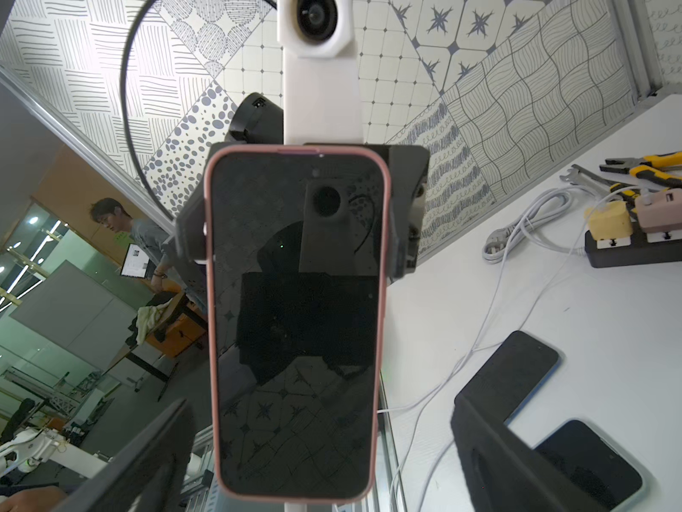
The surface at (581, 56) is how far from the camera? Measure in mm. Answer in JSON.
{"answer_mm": 618}
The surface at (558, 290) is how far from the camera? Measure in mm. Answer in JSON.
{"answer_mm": 474}
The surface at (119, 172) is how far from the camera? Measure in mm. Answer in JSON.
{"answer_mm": 668}
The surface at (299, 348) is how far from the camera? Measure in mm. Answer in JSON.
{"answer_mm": 119}
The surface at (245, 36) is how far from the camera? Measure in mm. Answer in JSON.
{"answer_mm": 555}
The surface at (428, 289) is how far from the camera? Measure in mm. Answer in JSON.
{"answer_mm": 652}
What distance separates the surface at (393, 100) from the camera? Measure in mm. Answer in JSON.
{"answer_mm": 631}
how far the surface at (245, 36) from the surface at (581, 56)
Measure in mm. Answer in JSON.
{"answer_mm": 688}
